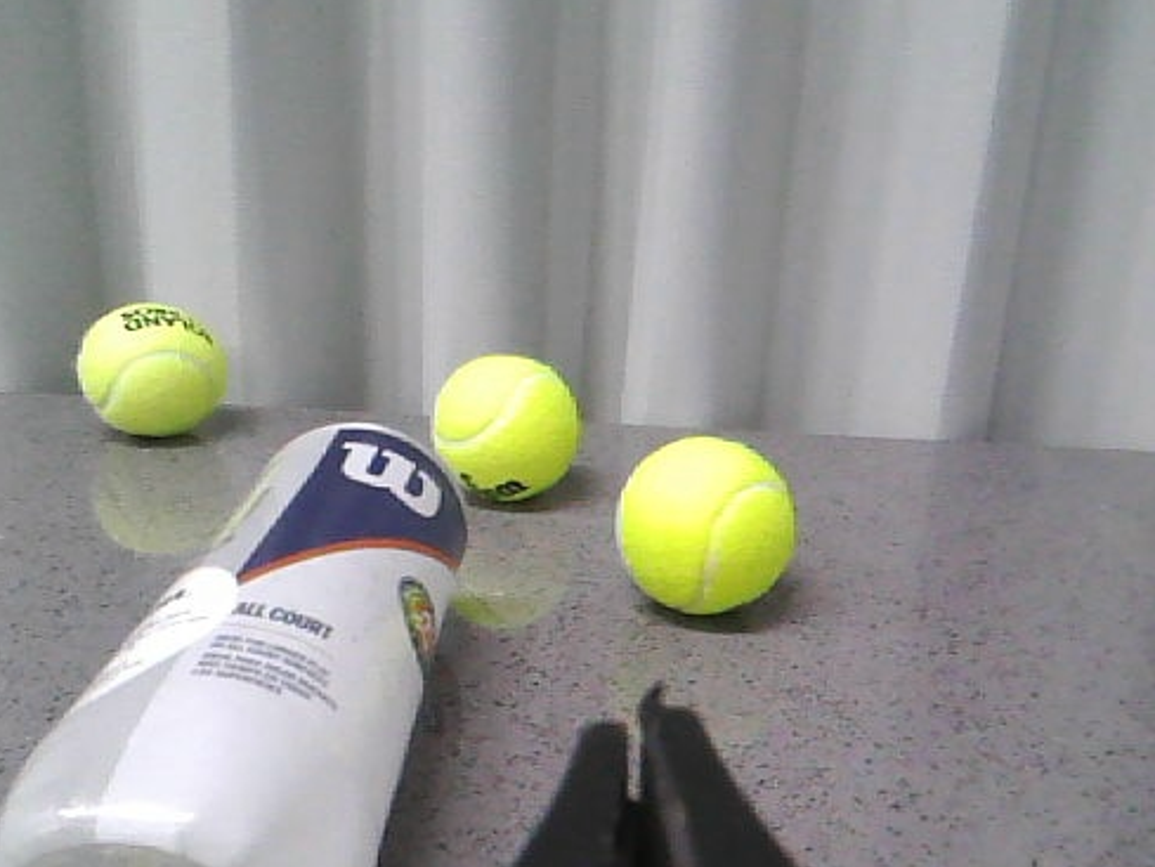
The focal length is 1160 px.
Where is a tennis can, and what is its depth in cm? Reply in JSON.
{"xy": [239, 738], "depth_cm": 22.9}
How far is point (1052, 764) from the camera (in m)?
0.363
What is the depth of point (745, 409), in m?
0.691
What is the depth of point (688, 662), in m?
0.409
